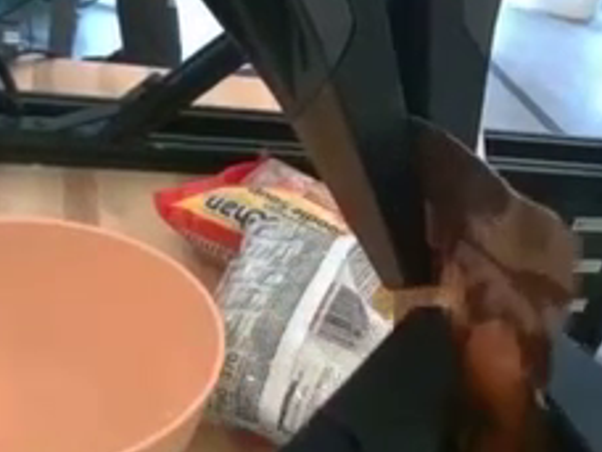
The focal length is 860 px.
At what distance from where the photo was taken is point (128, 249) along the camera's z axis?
37.9 centimetres

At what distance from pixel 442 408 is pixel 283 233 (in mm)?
363

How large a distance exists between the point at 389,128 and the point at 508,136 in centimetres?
60.2

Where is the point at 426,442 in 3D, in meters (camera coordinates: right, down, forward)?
(0.010, 0.018, 0.069)

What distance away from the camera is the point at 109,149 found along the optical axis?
1.928ft

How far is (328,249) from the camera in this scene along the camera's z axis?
1.380 feet

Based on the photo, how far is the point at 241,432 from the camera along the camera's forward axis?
0.40 metres

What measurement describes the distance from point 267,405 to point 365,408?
0.30m

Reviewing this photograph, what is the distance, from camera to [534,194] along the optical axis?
680 mm

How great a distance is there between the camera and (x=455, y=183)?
116 mm

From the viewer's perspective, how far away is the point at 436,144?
0.13 meters

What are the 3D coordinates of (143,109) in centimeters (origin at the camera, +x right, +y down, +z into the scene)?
(-10.2, -7.8, 58.0)

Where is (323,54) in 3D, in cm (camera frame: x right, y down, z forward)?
(0.4, -2.7, 13.2)

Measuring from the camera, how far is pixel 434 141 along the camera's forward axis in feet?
0.43

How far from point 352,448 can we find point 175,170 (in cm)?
54.3

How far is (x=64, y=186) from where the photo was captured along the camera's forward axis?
56.5cm

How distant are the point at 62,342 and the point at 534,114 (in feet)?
9.70
